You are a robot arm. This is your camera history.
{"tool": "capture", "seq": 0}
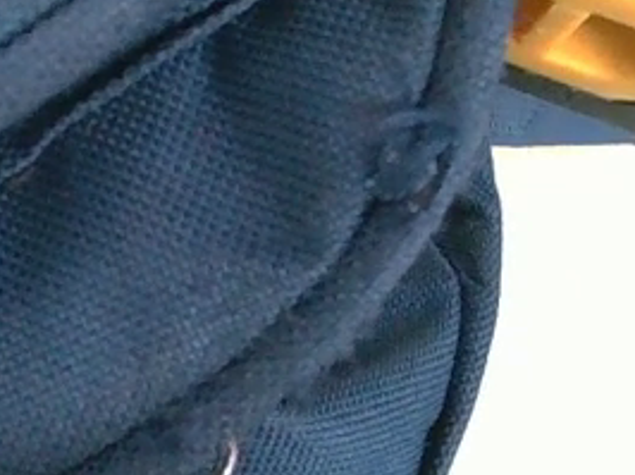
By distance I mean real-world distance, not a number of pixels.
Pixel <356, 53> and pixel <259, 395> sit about 3 centimeters from each other.
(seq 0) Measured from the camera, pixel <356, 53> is 8 centimeters away.
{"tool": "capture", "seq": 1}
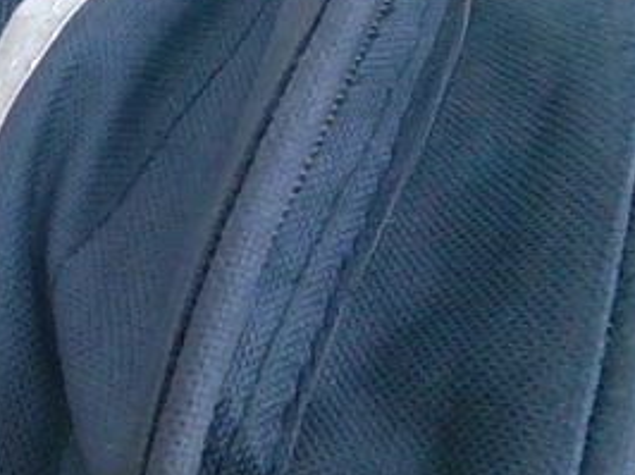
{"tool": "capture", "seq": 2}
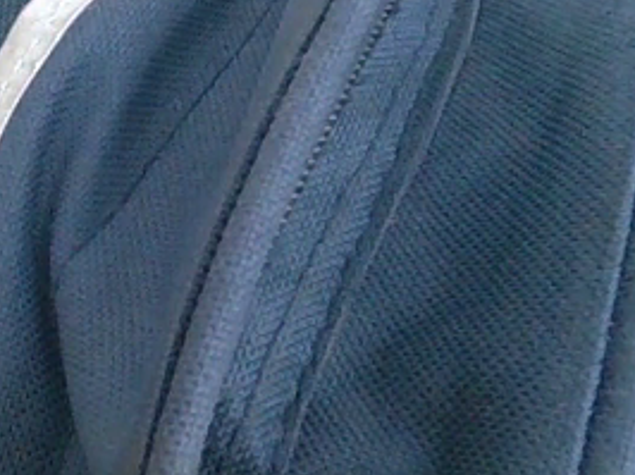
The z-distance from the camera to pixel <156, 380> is 9 centimeters.
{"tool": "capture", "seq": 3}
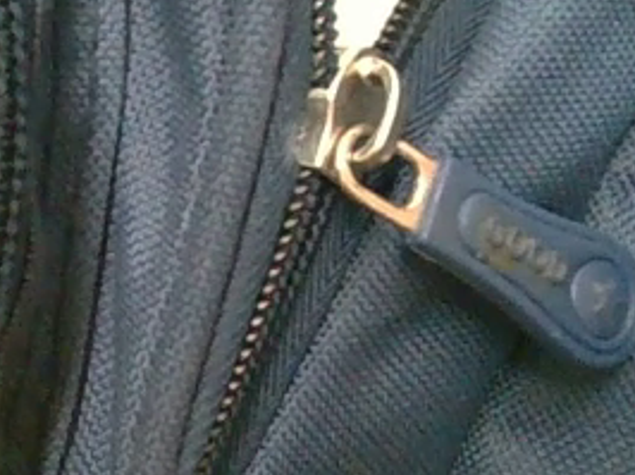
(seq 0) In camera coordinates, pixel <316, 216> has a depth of 8 centimeters.
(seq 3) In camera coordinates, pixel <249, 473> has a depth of 10 centimeters.
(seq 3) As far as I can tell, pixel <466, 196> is 10 centimeters from the camera.
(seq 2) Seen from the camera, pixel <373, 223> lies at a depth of 12 centimeters.
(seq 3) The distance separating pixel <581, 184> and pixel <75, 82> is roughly 6 centimeters.
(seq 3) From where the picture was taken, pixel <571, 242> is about 11 centimeters away.
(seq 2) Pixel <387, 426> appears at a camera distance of 11 centimeters.
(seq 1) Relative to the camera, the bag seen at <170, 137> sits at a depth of 12 centimeters.
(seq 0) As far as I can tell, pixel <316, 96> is 8 centimeters from the camera.
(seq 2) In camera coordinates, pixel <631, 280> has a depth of 11 centimeters.
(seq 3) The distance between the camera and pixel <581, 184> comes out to 12 centimeters.
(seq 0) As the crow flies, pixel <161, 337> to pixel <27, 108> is 2 centimeters.
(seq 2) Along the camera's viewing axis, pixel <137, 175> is 12 centimeters out.
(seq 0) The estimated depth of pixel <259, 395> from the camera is 8 centimeters.
